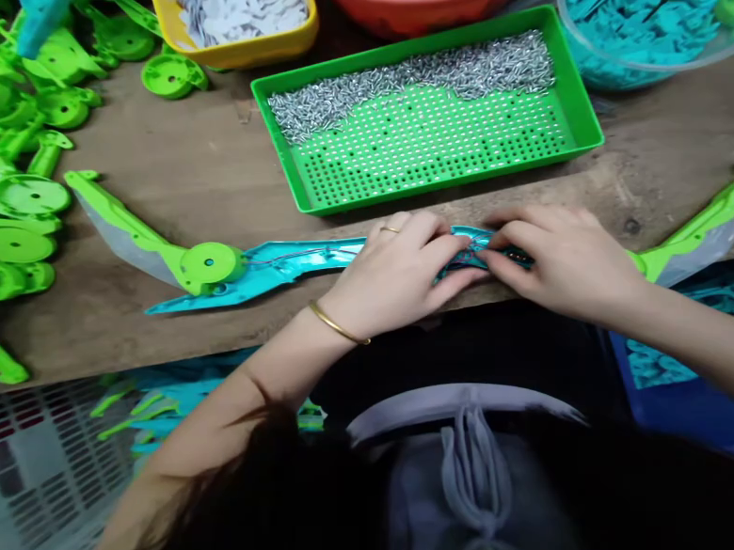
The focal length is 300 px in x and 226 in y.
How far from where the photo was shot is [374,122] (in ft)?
0.830

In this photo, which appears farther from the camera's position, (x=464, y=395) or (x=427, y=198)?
(x=464, y=395)

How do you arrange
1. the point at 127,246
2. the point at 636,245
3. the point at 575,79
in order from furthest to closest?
1. the point at 127,246
2. the point at 636,245
3. the point at 575,79

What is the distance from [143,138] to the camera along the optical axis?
30.4cm

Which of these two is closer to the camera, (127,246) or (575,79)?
(575,79)

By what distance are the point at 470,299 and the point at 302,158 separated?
0.221 metres

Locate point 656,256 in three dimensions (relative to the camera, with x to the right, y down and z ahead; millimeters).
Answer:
(226, -19, 212)

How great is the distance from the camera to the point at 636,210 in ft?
0.773

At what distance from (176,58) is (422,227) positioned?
303 mm

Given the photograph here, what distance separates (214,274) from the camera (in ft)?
0.889

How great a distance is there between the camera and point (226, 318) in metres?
0.306

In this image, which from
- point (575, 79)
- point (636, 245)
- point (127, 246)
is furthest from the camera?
point (127, 246)

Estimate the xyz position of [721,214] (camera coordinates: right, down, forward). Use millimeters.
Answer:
(282, -63, 209)

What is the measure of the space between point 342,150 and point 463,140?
0.105 meters

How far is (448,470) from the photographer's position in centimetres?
19.7

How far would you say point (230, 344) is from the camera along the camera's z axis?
1.015 ft

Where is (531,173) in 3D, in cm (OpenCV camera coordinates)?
(14.4, -11.8, 24.6)

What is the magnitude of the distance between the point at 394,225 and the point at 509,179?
5.11 inches

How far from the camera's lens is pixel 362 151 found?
256 millimetres

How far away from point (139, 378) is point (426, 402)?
33.59 inches

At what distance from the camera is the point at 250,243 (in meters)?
0.294

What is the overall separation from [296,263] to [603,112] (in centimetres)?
31.0

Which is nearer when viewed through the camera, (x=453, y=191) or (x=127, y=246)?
(x=453, y=191)
